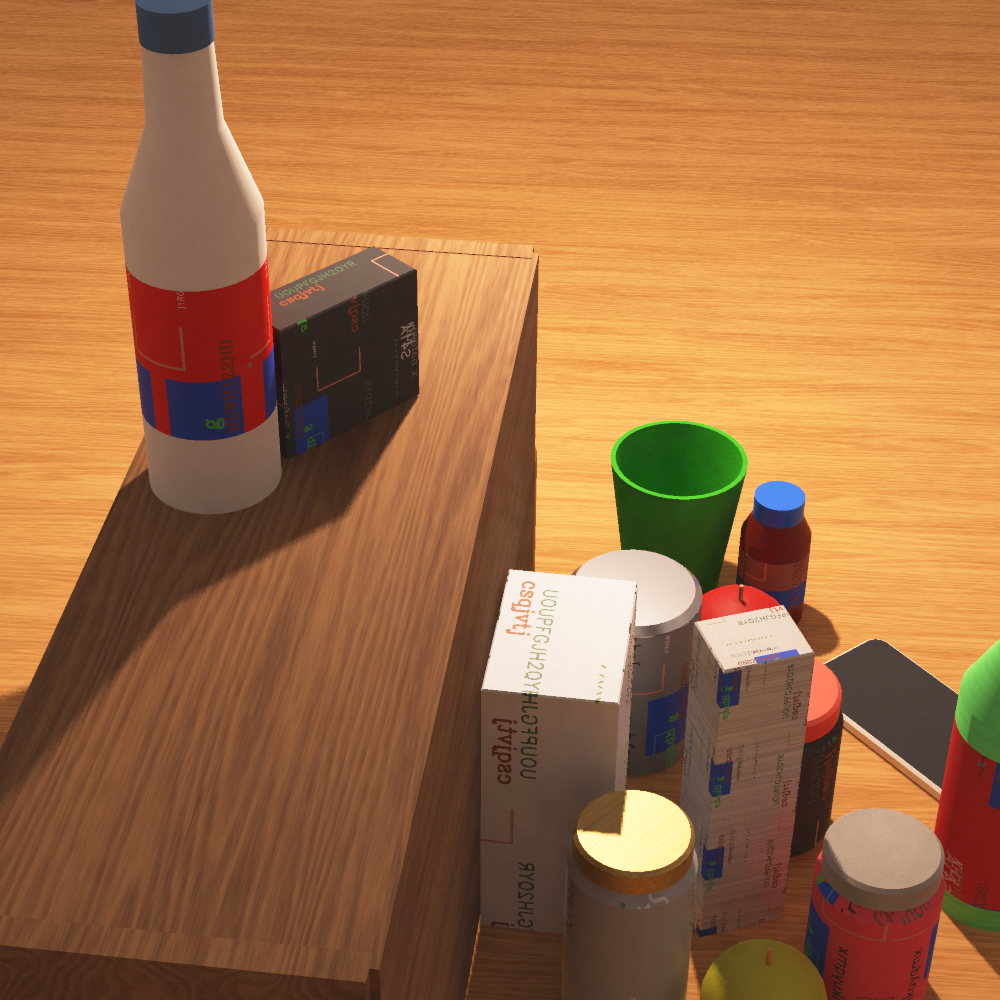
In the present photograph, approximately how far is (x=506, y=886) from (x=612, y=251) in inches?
27.83

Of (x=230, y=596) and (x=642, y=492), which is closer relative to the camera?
(x=230, y=596)

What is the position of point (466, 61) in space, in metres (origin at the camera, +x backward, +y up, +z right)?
(-1.945, 0.399, -0.030)

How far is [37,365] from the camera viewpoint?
1.530m

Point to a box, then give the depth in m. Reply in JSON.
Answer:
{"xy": [550, 734], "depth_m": 1.018}

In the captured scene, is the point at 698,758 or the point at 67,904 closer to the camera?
the point at 67,904

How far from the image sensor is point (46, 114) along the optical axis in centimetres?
185.2

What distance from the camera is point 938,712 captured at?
48.25 inches

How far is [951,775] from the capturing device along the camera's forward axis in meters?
1.073

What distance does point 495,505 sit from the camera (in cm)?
101.9

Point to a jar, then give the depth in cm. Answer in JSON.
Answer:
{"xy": [629, 899], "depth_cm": 98.0}

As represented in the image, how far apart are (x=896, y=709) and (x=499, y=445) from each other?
34.4cm

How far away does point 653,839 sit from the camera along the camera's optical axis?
988mm

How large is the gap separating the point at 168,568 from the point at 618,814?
0.799 ft

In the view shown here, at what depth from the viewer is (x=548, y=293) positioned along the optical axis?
161.5 cm

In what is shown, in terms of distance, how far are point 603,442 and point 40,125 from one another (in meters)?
0.663

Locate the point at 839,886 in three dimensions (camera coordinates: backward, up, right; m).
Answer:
(-1.008, -0.182, 0.160)

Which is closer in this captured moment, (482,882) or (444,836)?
(444,836)

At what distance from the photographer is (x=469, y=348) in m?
1.067
